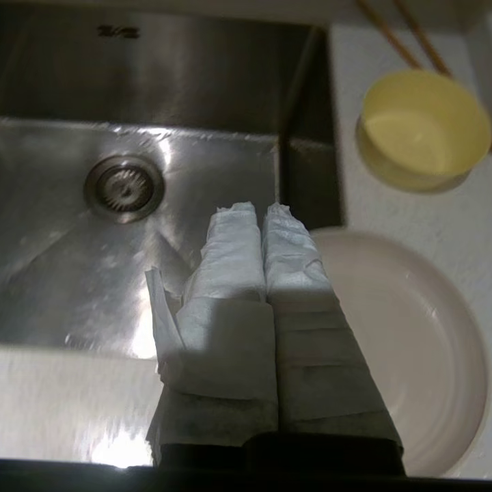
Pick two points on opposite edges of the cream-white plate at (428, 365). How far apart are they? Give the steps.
Actual span ≈ 16.7 cm
Opposite edges: (376, 236), (464, 454)
Span in pixels = sqrt((464 - 376)^2 + (454 - 236)^2) = 235 px
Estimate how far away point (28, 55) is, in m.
0.582
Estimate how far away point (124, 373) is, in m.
0.338
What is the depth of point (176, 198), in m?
0.646
